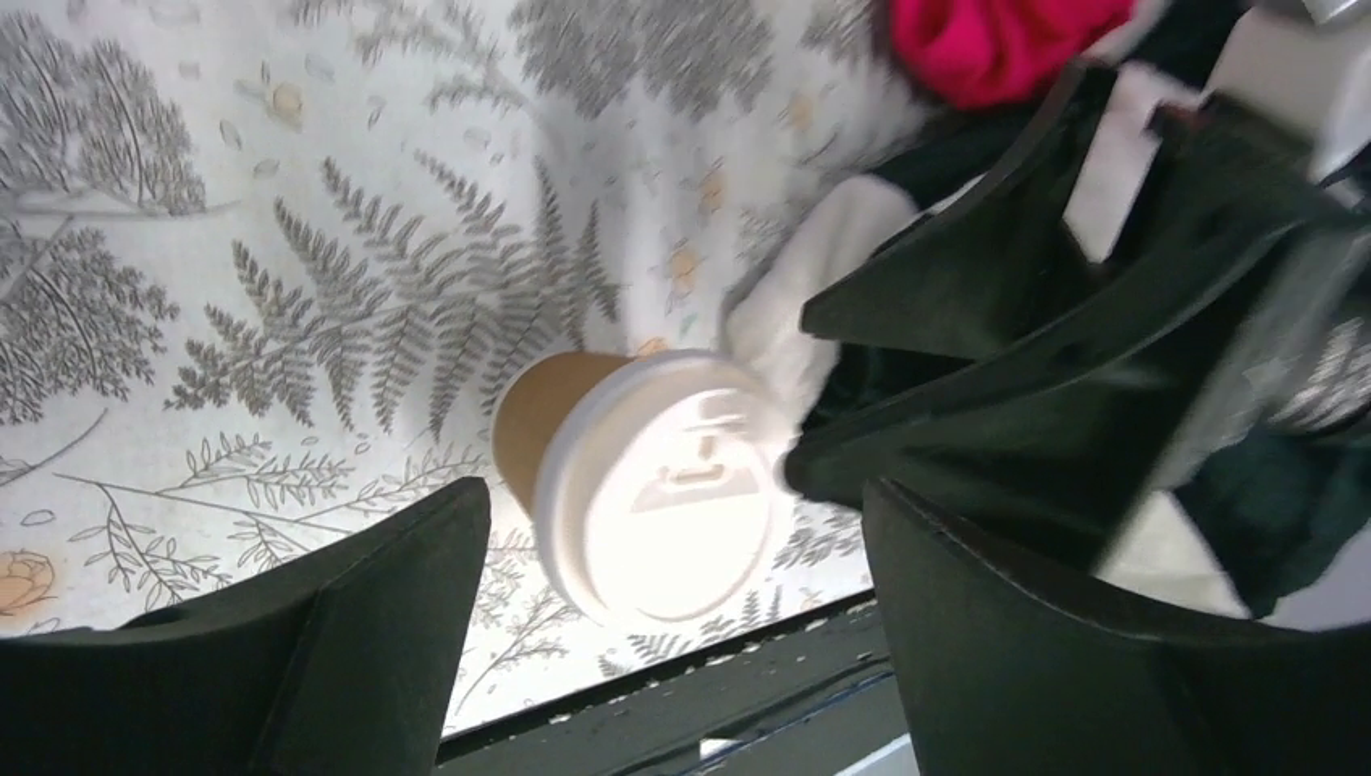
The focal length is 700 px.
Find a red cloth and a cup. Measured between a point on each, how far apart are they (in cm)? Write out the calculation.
Red cloth: pixel (987, 49), depth ≈ 33.5 cm
Cup: pixel (641, 443), depth ≈ 18.9 cm
Offset across the image ≈ 24.1 cm
Depth offset = 33.5 - 18.9 = 14.6 cm
Distance = sqrt(offset across the image^2 + depth offset^2) = sqrt(24.1^2 + 14.6^2) = 28.2 cm
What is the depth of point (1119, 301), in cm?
14.1
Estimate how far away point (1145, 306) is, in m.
0.136
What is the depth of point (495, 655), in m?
0.293
